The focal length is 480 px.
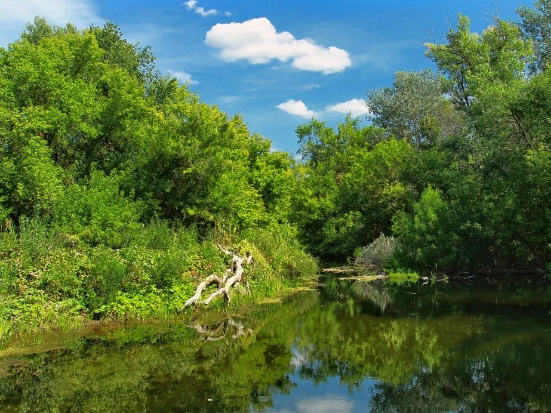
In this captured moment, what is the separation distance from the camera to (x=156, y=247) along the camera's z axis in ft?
55.5

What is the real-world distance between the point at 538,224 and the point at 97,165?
857 inches

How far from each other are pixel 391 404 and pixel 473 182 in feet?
68.8

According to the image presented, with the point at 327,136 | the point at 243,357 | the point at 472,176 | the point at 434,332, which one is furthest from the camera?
the point at 327,136

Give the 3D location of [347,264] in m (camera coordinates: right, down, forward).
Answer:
(5.65, 4.55, 37.16)

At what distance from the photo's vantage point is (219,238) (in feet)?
69.0

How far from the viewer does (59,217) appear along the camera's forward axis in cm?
1685

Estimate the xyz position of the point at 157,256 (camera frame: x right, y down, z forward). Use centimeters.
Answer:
(-379, 162, 1551)

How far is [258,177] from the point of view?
26.6 m

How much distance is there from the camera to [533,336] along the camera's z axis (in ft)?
39.9

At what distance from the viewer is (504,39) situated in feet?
104

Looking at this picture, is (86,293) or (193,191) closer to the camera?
(86,293)

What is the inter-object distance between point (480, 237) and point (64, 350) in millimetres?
22192

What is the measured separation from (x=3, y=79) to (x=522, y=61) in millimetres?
26881

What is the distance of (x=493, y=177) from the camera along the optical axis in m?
25.6

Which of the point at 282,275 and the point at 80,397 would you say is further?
the point at 282,275

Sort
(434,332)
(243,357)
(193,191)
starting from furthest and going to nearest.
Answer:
(193,191), (434,332), (243,357)

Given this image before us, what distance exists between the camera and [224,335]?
518 inches

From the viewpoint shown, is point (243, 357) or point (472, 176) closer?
point (243, 357)

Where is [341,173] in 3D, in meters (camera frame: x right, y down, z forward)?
(6.21, -3.07, 44.92)

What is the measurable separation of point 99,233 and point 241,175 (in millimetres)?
8379

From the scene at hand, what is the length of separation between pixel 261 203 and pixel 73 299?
13.2m

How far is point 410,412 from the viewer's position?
25.1 ft
